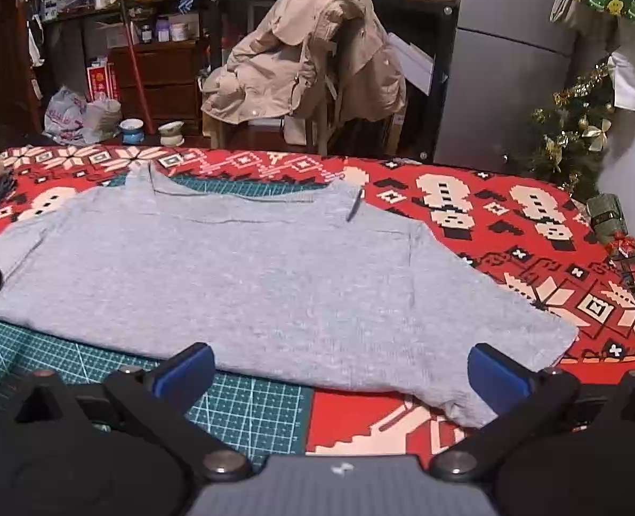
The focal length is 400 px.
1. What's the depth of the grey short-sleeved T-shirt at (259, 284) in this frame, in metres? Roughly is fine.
0.31 m
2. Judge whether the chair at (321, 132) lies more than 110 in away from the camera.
no
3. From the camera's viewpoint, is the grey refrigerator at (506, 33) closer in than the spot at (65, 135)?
yes
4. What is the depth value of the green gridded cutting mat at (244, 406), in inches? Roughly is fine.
9 in
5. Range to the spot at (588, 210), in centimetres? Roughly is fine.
103 cm
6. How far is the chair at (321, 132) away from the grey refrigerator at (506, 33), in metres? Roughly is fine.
0.84 m
